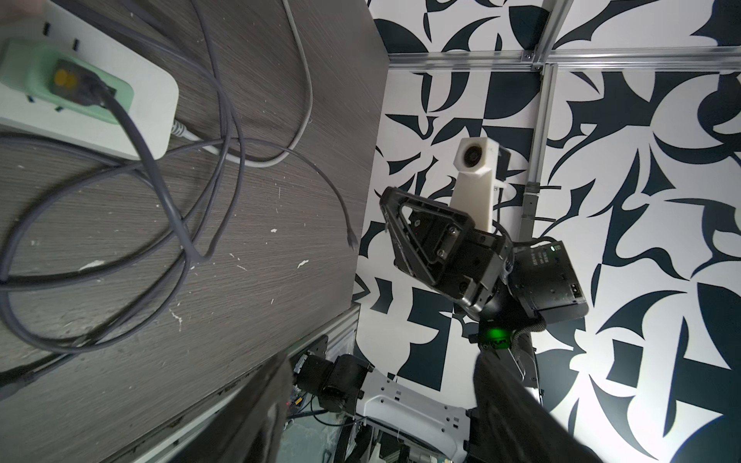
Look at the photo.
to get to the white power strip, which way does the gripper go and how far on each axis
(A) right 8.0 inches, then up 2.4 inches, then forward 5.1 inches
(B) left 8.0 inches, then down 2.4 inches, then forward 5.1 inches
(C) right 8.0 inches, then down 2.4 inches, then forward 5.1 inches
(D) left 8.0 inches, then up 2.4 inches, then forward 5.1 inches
(D) left 8.0 inches, then up 2.4 inches, then forward 5.1 inches
